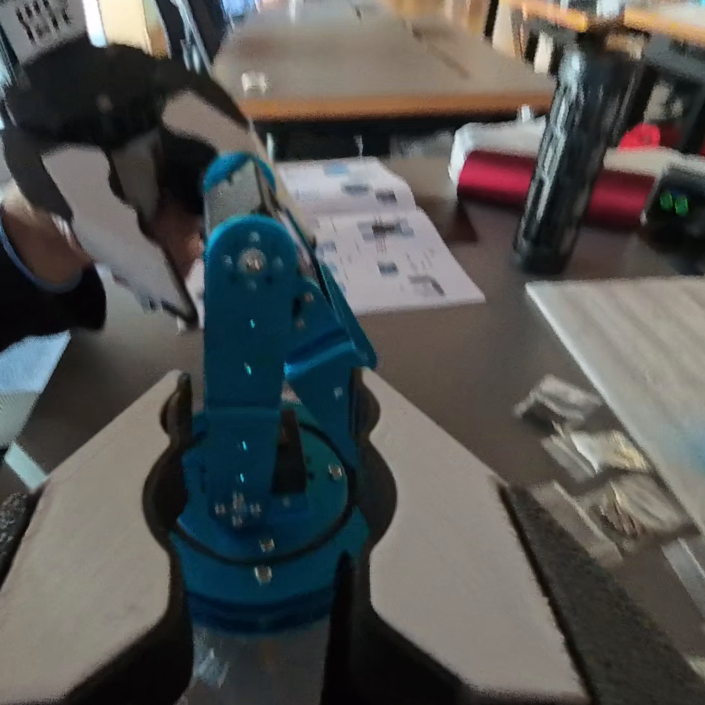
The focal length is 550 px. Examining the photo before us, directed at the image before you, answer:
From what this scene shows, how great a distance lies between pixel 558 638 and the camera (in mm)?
68

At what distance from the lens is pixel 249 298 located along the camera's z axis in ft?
0.520

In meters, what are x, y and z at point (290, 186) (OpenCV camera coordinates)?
(-0.091, -0.212, 0.752)

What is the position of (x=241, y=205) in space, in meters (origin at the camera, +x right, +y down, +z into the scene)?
(-0.035, -0.043, 0.169)

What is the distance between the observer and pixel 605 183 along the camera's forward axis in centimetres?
66.2

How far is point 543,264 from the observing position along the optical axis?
1.917 feet

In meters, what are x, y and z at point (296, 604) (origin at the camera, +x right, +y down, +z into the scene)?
(-0.023, 0.099, 0.201)

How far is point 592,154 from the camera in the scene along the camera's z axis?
1.749 ft

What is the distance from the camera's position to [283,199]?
0.743 ft

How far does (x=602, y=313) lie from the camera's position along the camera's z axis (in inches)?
20.50

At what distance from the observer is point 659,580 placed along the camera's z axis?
30.1cm

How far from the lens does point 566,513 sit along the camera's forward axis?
0.334 m

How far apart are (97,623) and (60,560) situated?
1.3cm
